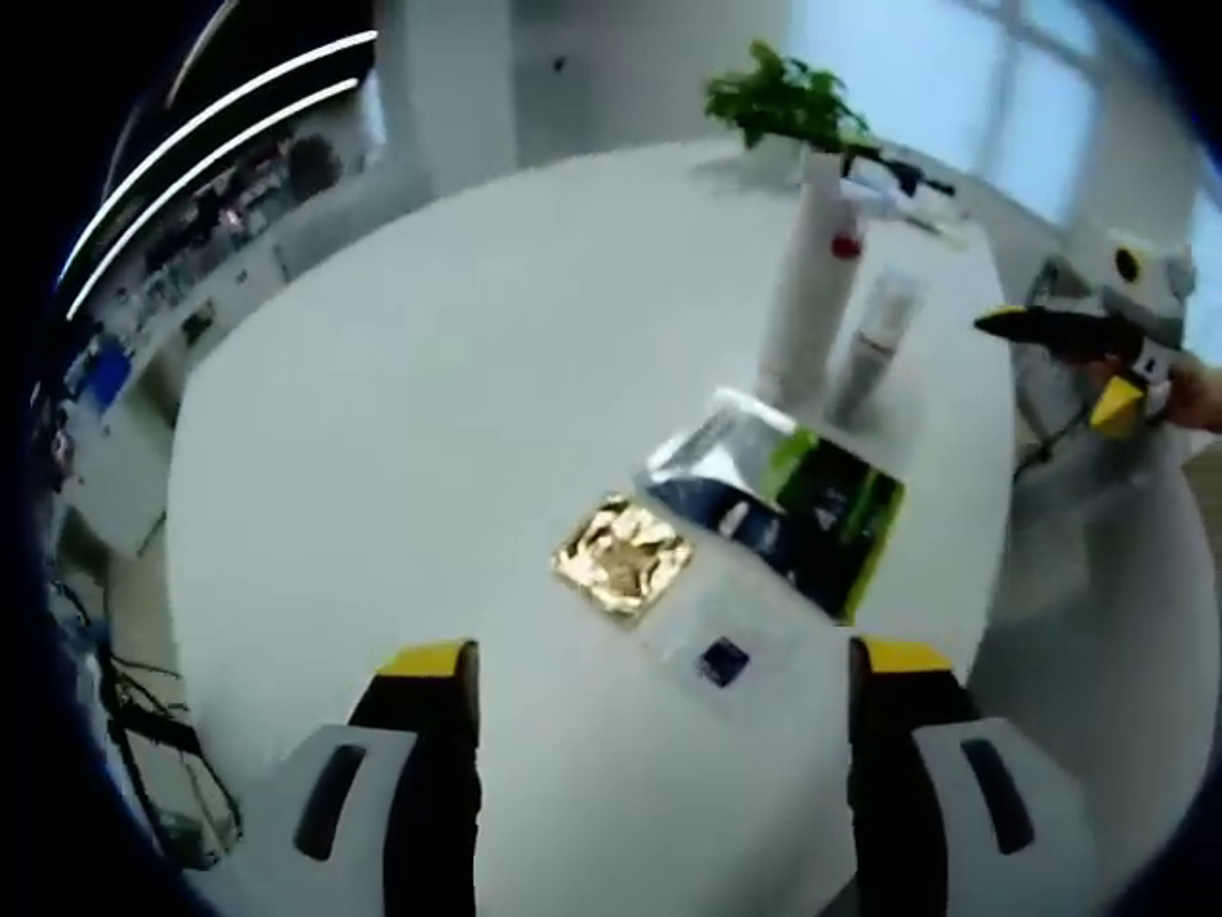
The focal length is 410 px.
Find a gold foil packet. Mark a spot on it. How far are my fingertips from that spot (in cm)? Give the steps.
Where the fingertips would meet: pixel (642, 626), depth ≈ 12.4 cm
Gold foil packet: pixel (625, 554), depth ≈ 22.5 cm
Forward = object depth - fingertip depth = 22.5 - 12.4 = 10.1 cm
Right of the fingertips ≈ -1.1 cm
Down from the fingertips ≈ -0.3 cm
Distance = √(forward² + right² + down²) = √(10.1² + (-1.1)² + (-0.3)²) = 10.2 cm
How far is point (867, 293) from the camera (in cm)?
42.3
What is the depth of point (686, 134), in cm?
183.7
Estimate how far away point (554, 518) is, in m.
0.239
